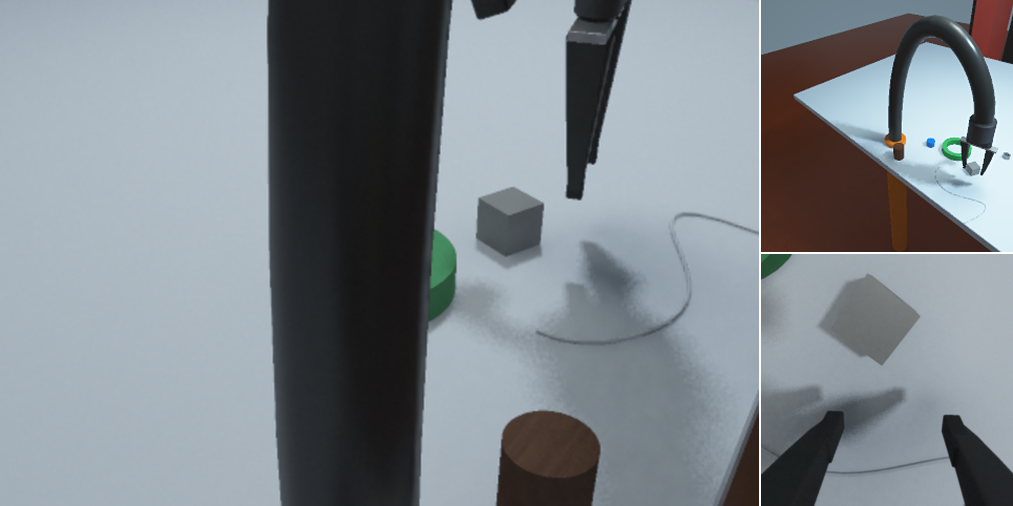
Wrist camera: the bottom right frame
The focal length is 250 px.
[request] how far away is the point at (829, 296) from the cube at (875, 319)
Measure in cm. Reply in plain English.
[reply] Straight-line distance, the cube at (875, 319) to the point at (829, 296): 4.5 centimetres.
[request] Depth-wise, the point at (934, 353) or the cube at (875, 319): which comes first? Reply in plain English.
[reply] Of the point at (934, 353) and the cube at (875, 319), the camera is closer to the cube at (875, 319).
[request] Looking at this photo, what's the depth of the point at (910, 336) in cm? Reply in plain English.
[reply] The distance from the camera to the point at (910, 336) is 15.9 centimetres.
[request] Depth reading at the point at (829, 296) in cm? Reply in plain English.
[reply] The point at (829, 296) lies at roughly 15.1 centimetres from the camera.
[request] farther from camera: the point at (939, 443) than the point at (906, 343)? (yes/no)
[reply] yes
